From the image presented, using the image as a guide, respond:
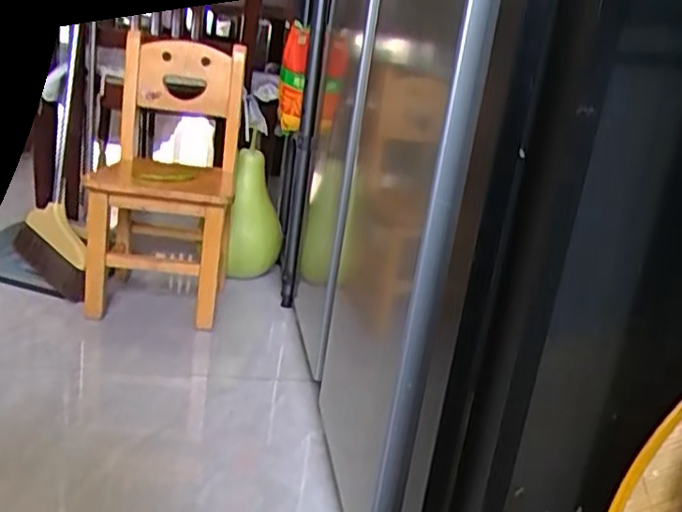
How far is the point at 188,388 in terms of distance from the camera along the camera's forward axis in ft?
4.36

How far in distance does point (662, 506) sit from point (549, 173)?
0.903ft

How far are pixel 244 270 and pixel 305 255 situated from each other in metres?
0.16

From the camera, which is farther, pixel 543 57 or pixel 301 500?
pixel 301 500

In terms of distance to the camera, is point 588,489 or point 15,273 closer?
point 588,489

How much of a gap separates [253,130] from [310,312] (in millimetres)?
510

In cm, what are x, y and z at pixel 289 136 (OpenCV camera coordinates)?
(-11.1, -26.0, 151.1)

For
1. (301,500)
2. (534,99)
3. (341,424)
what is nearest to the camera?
(534,99)

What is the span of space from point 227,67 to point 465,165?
95.3cm

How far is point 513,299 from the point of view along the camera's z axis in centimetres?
60.2

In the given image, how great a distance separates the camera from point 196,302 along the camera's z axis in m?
1.44

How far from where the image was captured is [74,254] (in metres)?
1.46

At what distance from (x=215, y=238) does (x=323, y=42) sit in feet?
1.44

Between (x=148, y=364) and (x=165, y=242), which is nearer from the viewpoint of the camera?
(x=148, y=364)

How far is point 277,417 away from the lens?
1167 millimetres

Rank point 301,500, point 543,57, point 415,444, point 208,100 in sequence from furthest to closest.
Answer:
1. point 208,100
2. point 301,500
3. point 415,444
4. point 543,57

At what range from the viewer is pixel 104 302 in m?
1.42

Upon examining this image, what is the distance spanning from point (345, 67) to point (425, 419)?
0.85 metres

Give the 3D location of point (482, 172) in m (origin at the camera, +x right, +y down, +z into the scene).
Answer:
(0.118, -0.070, 0.576)

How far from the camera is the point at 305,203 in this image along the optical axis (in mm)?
1500

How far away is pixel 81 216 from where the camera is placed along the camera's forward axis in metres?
1.69

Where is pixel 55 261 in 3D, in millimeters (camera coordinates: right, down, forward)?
(-604, 11, 1467)

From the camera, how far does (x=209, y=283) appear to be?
4.652ft
